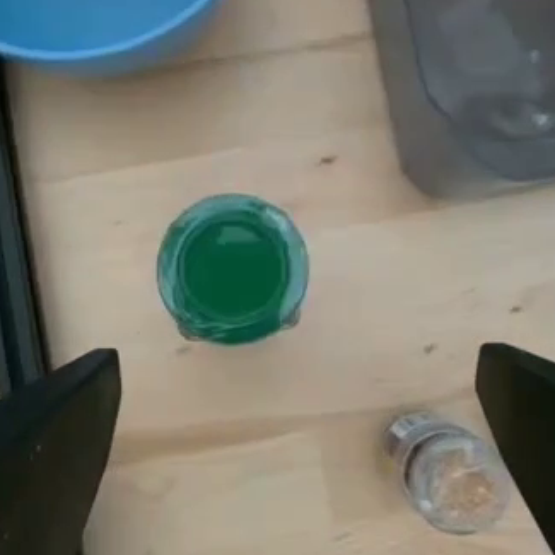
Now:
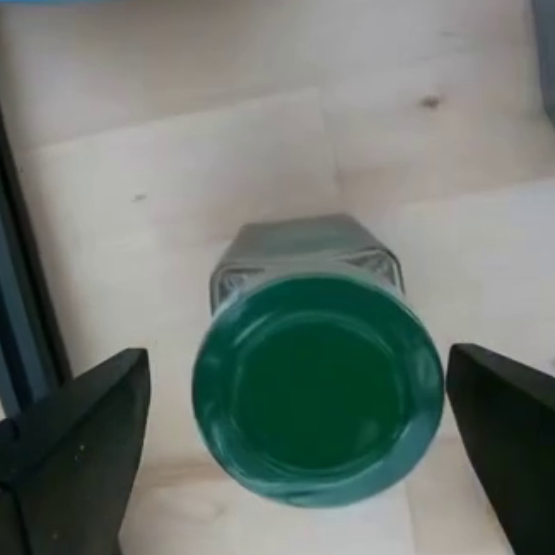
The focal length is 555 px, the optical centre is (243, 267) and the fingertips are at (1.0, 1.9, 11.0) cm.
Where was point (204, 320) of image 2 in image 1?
[169, 319]
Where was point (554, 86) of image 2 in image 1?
[406, 151]
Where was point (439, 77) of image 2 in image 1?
[332, 144]
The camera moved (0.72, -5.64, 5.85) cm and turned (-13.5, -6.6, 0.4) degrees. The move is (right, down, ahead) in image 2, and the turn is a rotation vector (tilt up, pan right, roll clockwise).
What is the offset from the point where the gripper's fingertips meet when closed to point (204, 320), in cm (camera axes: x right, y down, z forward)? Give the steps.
Same point in image 1: (169, 319)
Lens distortion: small
Without the rotation = (169, 319) rotated by (13.5, 6.6, -0.4) degrees = (233, 188)
Shift in y = 188 − 320 = -132 px
Pixels from centre = 188 − 267 = -79 px
Depth = (focal length × move down − pixels from centre × move ahead) / shift = (555 × (-5.64) − (-79) × 5.85) / (-132) = (-3130.2 − (-462.15)) / (-132) = -2668.05 / (-132) = 20.2 cm
Right of the camera = (x − centre x) × depth / focal length = (204 − 243) × 20.2 / 555 = -1.4 cm
Down from the camera = (y − centre y) × depth / focal length = (320 − 267) × 20.2 / 555 = 1.9 cm
From the fingertips = (right, down, depth) − fingertips = (-1.4, 1.9, 20.2) − (1.0, 1.9, 11.0) = (-2.4, 0.0, 9.2) cm
Would the fingertips close on that exact spot? no
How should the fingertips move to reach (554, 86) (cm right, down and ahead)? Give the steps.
Same point in image 1: (406, 151)
Lens distortion: small
Without the rotation = (406, 151) rotated by (13.5, 6.6, -0.4) degrees = (495, -6)
Shift in y = -6 − 86 = -92 px
Pixels from centre = -6 − 267 = -273 px
Depth = (focal length × move down − pixels from centre × move ahead) / shift = (555 × (-5.64) − (-273) × 5.85) / (-92) = (-3130.2 − (-1597.05)) / (-92) = -1533.15 / (-92) = 16.7 cm
Right of the camera = (x − centre x) × depth / focal length = (554 − 243) × 16.7 / 555 = 9.4 cm
Down from the camera = (y − centre y) × depth / focal length = (86 − 267) × 16.7 / 555 = -5.4 cm
From the fingertips = (right, down, depth) − fingertips = (9.4, -5.4, 16.7) − (1.0, 1.9, 11.0) = (8.4, -7.3, 5.7) cm
Would the fingertips close on that exact spot? no
